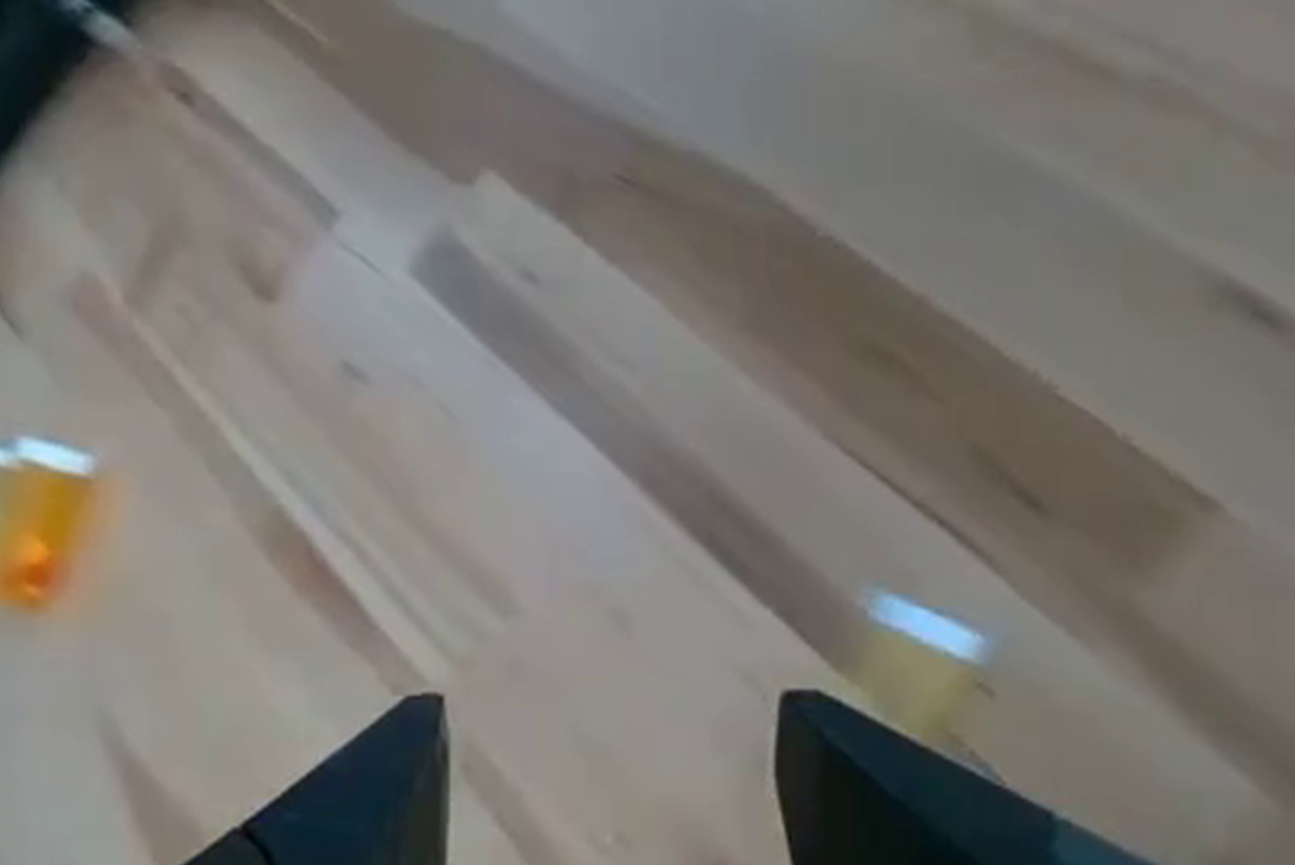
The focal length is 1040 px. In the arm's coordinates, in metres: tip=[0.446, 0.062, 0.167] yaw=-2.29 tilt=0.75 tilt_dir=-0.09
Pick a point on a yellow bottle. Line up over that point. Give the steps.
Yellow bottle: pixel (917, 659)
Spot straight below the gripper: (906, 768)
Error right in the image ≈ 0.005 m
Error up in the image ≈ 0.027 m
Image right, in the arm's axes = (cos(yaw), sin(yaw)) = (cos(-2.29), sin(-2.29)) = (-0.659, -0.752)
Image up, in the arm's axes = (-sin(yaw), cos(yaw)) = (0.752, -0.659)
Move = error right · image right + error up · image up = 0.005 · (-0.659, -0.752) + 0.027 · (0.752, -0.659) = (0.017, -0.022) m
New position = tip + move = (0.446, 0.062) + (0.017, -0.022) = (0.463, 0.040) m
Length of the move = √(0.017² + (-0.022)²) = 0.028 m
Lined up before the move (within 0.02 m)? 0.028 ≥ 0.02, so no
